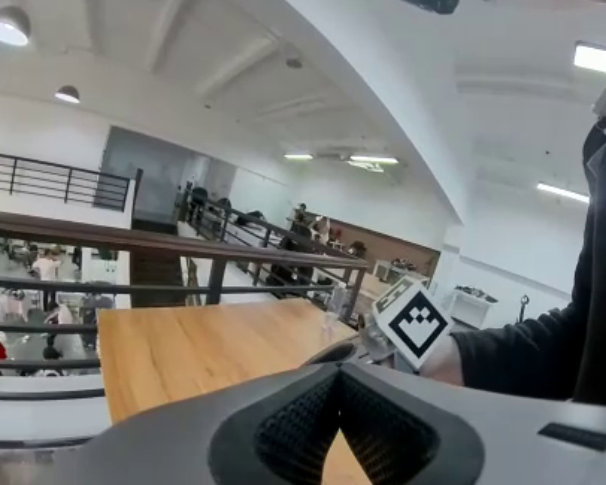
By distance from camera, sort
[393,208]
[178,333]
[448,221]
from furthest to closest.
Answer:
[393,208] > [448,221] > [178,333]

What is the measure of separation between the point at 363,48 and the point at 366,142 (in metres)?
3.631

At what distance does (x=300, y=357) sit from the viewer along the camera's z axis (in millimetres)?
708

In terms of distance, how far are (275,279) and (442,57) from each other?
296.5 cm

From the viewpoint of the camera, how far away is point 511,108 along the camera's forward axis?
1781mm

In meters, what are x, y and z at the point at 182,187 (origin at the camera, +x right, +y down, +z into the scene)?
(-3.002, -1.376, 5.384)

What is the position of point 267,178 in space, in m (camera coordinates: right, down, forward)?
(-0.976, -1.752, 6.135)

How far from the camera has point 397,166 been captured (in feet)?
15.021

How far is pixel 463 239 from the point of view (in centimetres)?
362.6

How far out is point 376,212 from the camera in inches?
196.49

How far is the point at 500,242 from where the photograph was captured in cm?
315.8

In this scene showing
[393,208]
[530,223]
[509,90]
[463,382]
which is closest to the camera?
[463,382]

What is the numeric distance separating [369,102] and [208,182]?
208.59 inches

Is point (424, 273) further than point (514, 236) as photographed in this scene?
Yes

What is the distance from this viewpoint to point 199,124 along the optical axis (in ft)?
15.758

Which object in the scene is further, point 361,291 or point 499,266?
point 499,266

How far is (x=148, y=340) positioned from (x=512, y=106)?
3.621m

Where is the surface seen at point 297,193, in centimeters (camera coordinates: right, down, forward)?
(-16.4, -140.8, 642.9)

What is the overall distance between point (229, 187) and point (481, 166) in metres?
5.618

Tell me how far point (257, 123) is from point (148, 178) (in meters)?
2.859

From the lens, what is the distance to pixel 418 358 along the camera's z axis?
190 mm

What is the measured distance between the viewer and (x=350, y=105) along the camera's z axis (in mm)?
3300
